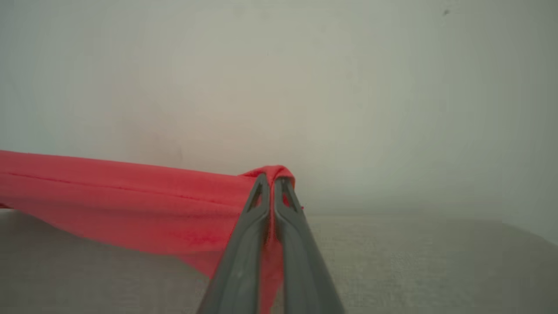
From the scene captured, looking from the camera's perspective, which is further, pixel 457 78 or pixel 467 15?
pixel 457 78

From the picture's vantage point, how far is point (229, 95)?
317mm

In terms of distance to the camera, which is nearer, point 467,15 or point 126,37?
point 467,15

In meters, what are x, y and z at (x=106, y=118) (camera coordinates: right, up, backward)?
(-0.293, 0.092, -0.353)

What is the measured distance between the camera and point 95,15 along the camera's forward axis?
10.87 inches

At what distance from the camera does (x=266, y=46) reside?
0.280 metres

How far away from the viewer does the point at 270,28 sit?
269 millimetres

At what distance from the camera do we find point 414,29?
256mm

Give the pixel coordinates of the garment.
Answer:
(109, 196)

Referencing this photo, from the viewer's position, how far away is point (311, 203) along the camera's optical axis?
402mm

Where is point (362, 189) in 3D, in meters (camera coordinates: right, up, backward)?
(0.145, -0.029, -0.377)

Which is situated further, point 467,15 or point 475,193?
point 475,193

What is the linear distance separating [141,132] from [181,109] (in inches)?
3.55

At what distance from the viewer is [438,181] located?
0.356 meters

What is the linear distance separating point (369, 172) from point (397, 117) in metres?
0.096

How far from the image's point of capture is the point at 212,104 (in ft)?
1.070

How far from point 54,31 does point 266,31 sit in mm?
312

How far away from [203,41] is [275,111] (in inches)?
5.20
